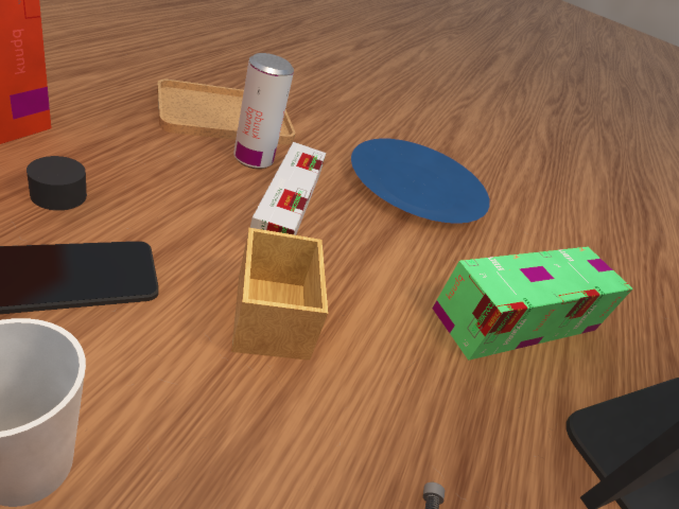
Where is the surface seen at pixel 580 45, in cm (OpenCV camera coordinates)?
(94.5, -82.0, 196.2)

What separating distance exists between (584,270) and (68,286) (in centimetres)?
51.0

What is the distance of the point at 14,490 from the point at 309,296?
0.853 feet

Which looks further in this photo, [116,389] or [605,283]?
[605,283]

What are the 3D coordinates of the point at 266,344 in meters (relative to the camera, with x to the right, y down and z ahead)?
(-0.061, 0.076, 0.424)

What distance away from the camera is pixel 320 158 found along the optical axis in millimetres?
643

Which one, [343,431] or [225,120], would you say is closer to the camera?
[343,431]

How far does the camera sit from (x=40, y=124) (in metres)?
0.578

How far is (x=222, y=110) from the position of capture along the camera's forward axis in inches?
29.08

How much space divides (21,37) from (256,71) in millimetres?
236

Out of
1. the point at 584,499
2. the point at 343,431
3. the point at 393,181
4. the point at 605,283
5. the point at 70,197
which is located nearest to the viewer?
the point at 584,499

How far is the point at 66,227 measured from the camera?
0.482 m

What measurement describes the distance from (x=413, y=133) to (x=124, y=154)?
19.11 inches

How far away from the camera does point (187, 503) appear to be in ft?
1.076

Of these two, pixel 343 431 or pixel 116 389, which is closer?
pixel 116 389

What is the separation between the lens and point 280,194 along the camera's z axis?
0.557 metres

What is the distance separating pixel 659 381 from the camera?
0.555 meters

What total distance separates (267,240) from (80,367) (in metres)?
0.220

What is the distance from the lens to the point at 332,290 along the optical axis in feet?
1.704

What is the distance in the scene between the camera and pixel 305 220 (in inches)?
23.52

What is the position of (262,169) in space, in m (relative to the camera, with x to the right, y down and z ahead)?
(-0.101, -0.112, 0.656)

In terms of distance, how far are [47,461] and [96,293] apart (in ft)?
0.570

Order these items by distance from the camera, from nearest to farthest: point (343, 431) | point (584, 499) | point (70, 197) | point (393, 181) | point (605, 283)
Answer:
1. point (584, 499)
2. point (343, 431)
3. point (70, 197)
4. point (605, 283)
5. point (393, 181)
